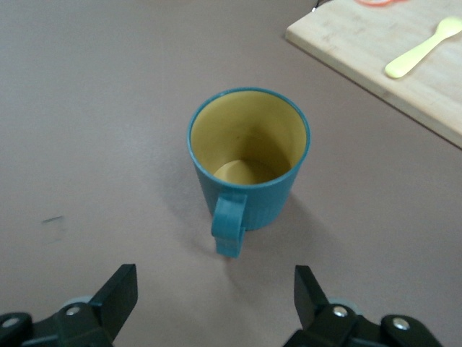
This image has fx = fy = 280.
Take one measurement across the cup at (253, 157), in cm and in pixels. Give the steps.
Real size: about 10.7 cm
Edges: (235, 88), (271, 221)
Size in the image = sqrt((271 - 235)^2 + (221 - 88)^2) = 138 px
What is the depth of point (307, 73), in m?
0.346
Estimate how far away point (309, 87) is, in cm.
33.4
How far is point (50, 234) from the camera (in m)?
0.253
